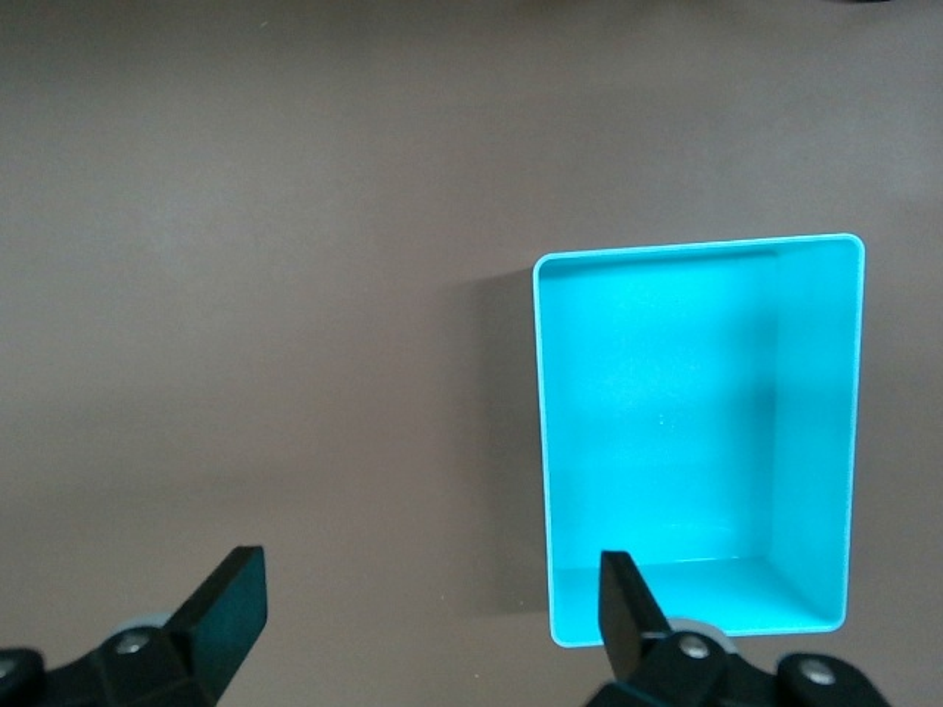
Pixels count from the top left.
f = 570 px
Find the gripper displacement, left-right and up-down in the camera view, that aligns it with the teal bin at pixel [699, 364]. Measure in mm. Correction is 220 millimeters right and 10 millimeters up.
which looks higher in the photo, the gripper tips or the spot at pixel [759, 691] The gripper tips are higher in the photo.
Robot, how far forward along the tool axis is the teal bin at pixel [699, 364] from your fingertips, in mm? Still 361 millimeters.
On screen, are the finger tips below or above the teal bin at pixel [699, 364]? The finger tips appear below the teal bin at pixel [699, 364] in the picture.
